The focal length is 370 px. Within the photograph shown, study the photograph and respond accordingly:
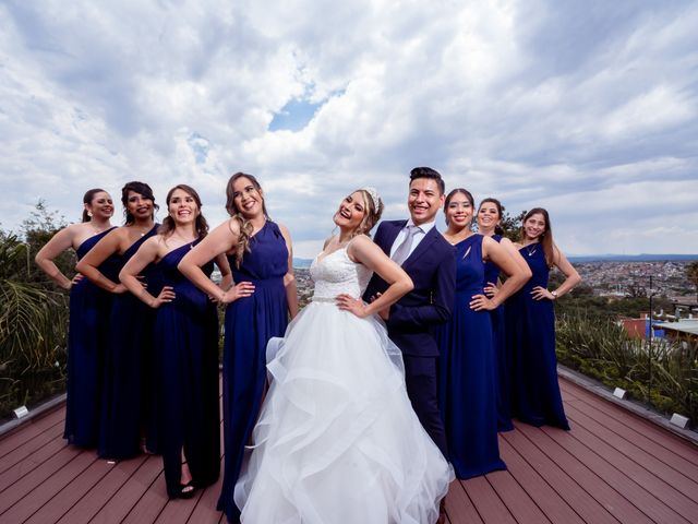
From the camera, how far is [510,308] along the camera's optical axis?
3811 millimetres

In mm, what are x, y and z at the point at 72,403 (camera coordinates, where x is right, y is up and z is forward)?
(-2360, -1205, 3123)

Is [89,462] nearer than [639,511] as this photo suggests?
No

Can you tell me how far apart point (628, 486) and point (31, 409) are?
17.6 feet

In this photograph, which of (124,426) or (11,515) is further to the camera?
(124,426)

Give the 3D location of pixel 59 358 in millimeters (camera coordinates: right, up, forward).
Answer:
(-3645, -1215, 4605)

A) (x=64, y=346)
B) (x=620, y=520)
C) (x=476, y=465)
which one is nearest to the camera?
(x=620, y=520)

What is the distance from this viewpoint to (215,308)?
2719 mm

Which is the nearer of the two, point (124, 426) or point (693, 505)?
point (693, 505)

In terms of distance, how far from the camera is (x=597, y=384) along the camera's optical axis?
15.4 ft

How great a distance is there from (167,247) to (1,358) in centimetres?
296

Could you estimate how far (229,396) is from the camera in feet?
7.41

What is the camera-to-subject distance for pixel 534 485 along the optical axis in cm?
261

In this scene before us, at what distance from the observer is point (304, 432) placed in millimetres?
1841

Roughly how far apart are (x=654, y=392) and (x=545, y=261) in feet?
7.01

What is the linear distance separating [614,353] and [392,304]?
4.62 m

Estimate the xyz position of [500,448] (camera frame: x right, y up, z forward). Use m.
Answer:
(1.31, -1.61, 3.17)

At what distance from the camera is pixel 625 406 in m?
3.89

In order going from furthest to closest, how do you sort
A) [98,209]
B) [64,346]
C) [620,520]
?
[64,346] > [98,209] > [620,520]

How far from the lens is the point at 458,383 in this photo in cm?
271

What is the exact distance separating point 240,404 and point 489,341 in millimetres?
1836

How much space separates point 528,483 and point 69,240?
4.30m

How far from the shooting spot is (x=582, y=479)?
2.69 meters
